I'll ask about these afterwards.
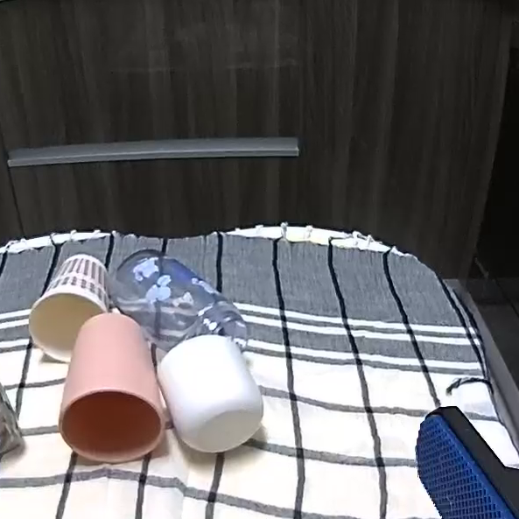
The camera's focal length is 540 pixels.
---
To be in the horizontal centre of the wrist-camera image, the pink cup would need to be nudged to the right.
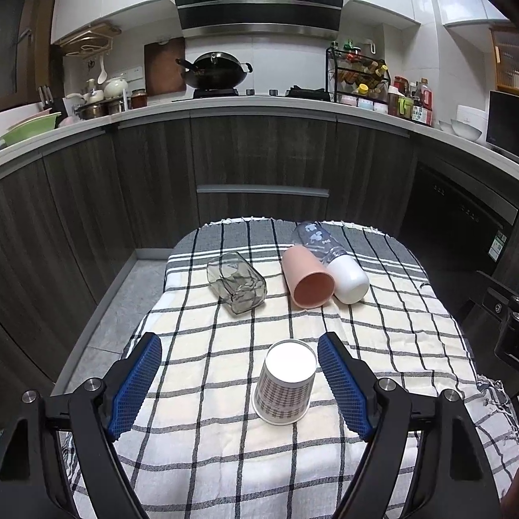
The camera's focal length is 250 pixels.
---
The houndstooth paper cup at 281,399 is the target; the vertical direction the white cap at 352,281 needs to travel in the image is down.
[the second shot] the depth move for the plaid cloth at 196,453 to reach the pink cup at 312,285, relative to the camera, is farther
